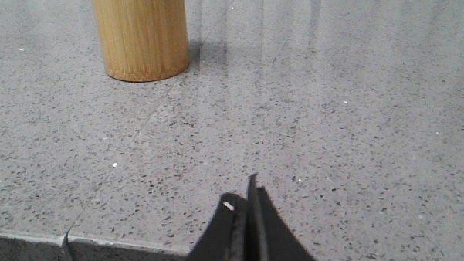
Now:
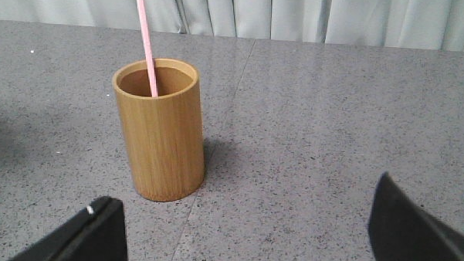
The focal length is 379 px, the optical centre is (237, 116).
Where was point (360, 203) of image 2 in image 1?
[370, 80]
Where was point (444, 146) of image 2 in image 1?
[461, 41]
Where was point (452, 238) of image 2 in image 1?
on the gripper
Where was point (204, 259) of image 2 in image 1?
[185, 122]
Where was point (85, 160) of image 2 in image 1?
[51, 54]
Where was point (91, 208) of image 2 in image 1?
on the gripper
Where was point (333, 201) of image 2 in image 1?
[339, 79]
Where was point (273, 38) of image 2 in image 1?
out of view
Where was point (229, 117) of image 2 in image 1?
[219, 27]
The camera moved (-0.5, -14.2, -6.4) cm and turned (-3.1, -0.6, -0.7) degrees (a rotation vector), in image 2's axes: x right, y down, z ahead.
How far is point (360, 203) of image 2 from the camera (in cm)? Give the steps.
In image 1: (370, 80)
Lens distortion: small
Corrected for the turn = (370, 80) rotated by (3.1, 0.6, 0.7) degrees = (376, 61)
Parallax in y = 61 - 203 = -142 px
Pixels from centre = 61 - 116 = -55 px
Depth = (focal length * move down - pixels from centre * move ahead) / parallax = (379 * (-14.2) - (-55) * (-6.4)) / (-142) = (-5381.8 - 352) / (-142) = -5733.8 / (-142) = 40.4 cm
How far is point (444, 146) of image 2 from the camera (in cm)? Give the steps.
In image 1: (461, 41)
Lens distortion: small
Corrected for the turn = (461, 41) rotated by (3.1, 0.6, 0.7) degrees = (470, 22)
Parallax in y = 22 - 146 = -124 px
Pixels from centre = 22 - 116 = -94 px
Depth = (focal length * move down - pixels from centre * move ahead) / parallax = (379 * (-14.2) - (-94) * (-6.4)) / (-124) = (-5381.8 - 601.6) / (-124) = -5983.4 / (-124) = 48.3 cm
